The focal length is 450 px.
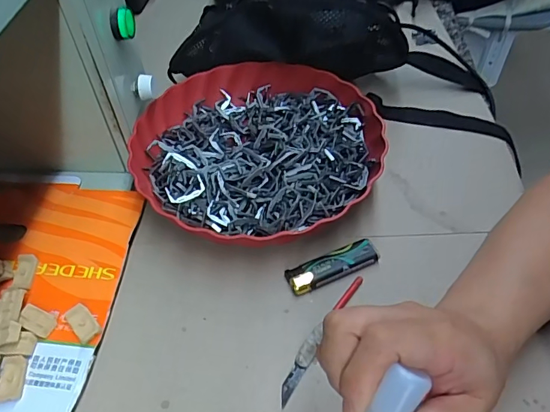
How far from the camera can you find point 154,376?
0.335m

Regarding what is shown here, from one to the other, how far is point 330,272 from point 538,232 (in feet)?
0.497

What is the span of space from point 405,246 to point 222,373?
0.643 ft

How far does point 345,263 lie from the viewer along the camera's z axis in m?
0.385

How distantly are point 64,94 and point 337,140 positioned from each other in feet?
0.846

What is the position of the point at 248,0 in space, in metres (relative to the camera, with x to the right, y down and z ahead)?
(-0.030, -0.225, 0.491)

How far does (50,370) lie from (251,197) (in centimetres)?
21.3

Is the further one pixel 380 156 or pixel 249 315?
pixel 380 156

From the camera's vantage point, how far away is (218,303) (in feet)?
1.216

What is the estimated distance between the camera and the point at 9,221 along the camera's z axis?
41.1 centimetres

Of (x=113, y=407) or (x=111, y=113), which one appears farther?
(x=111, y=113)

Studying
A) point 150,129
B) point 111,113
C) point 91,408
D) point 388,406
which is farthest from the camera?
point 150,129

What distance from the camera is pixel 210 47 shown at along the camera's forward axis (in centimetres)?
48.8

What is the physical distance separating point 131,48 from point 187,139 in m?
0.106

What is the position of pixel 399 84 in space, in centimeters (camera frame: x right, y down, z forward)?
(14.6, -14.4, 54.3)

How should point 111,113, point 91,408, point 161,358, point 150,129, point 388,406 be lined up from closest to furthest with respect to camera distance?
point 388,406
point 91,408
point 161,358
point 111,113
point 150,129

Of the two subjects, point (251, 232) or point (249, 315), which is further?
point (251, 232)

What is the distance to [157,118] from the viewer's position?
18.70 inches

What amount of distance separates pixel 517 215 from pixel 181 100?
345mm

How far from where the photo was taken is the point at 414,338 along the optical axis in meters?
0.207

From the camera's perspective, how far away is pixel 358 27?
0.483m

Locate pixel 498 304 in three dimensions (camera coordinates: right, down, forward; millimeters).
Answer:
(133, 59, 279)

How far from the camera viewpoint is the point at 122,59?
0.416 metres
